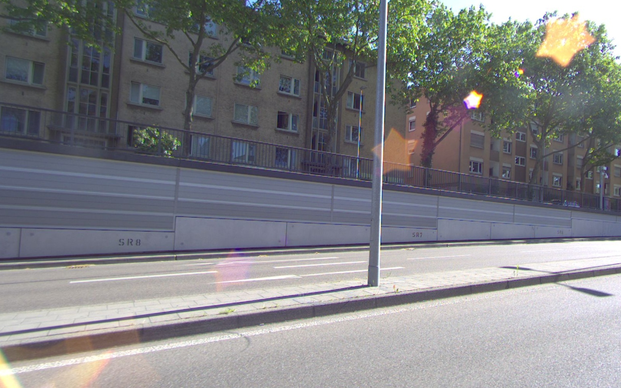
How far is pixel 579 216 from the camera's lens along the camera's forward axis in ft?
80.1

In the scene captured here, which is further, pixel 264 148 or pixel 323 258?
pixel 264 148

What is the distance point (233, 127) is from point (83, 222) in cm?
1719

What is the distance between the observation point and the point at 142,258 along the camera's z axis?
38.5ft

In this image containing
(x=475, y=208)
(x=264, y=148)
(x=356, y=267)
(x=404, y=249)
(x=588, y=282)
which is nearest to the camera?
(x=588, y=282)

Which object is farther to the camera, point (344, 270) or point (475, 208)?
point (475, 208)

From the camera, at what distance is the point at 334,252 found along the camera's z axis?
13.6 m

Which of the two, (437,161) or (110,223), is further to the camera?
(437,161)

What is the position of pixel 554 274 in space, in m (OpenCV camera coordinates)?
(4.98, 1.56, 7.44)

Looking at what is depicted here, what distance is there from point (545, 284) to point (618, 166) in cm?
6234

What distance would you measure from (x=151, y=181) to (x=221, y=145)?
1530 cm

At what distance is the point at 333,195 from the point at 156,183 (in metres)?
6.71

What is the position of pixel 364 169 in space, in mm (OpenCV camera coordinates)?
(4765, -2084, 33195)

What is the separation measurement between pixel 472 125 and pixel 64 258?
126ft

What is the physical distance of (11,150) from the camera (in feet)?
36.2

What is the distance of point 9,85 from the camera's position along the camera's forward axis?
22.4m

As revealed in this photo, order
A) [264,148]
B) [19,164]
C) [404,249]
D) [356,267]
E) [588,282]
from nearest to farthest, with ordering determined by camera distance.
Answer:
[588,282] < [356,267] < [19,164] < [404,249] < [264,148]

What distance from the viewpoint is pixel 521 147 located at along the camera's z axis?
143 feet

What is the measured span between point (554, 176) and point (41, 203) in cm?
5396

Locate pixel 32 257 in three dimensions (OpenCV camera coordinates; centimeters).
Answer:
(-772, 171, 1099)

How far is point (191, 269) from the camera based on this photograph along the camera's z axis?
9.20 meters

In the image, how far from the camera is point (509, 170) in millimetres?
42189

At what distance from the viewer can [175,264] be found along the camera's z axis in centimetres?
1043
